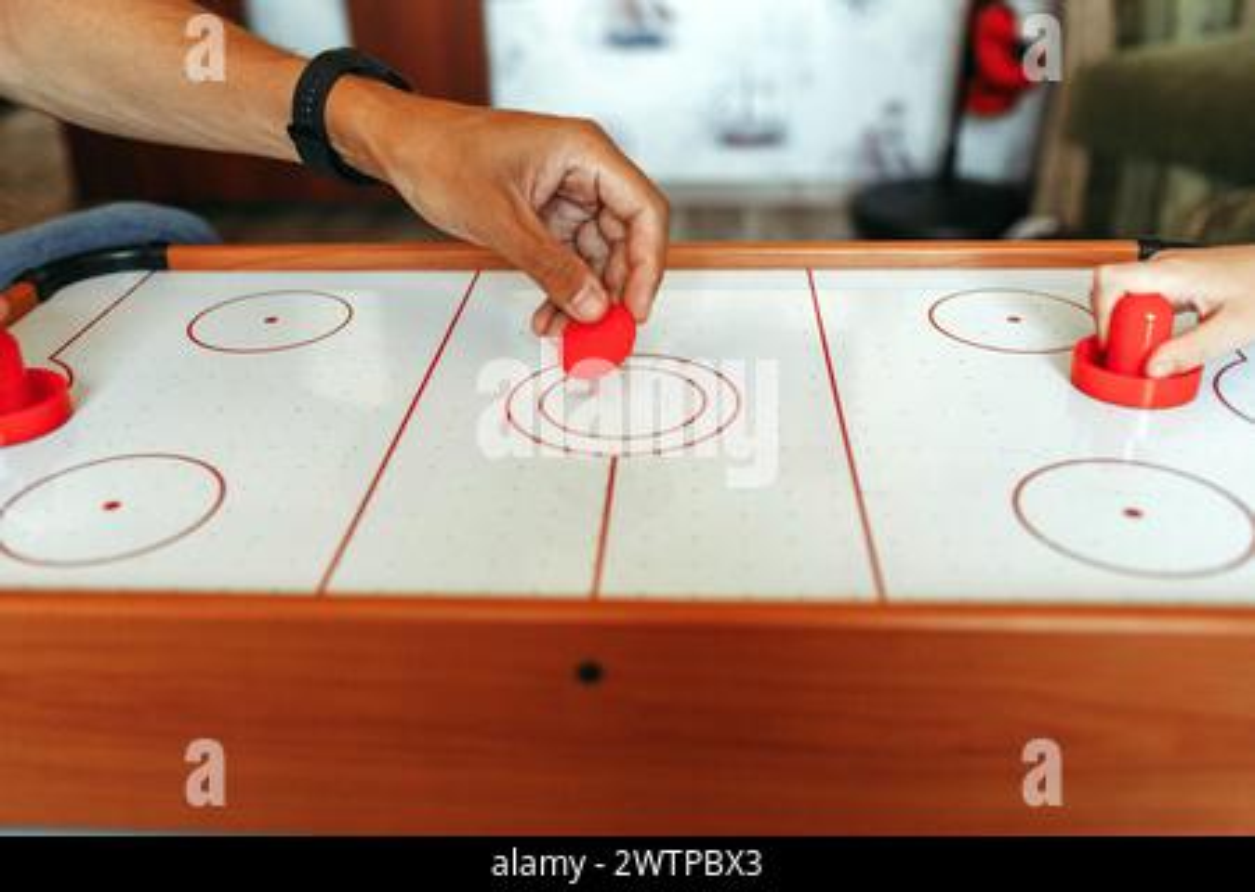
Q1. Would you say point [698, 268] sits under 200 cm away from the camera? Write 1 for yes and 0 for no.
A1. 1

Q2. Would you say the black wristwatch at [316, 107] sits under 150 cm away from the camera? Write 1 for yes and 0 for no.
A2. 1

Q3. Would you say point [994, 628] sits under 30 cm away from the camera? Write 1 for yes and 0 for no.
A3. 0

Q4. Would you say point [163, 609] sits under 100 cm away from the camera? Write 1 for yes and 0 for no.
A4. 1

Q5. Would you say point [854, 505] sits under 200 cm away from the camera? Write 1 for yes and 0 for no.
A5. 1

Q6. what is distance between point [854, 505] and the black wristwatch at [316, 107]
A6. Roughly 34.5 cm in a straight line.

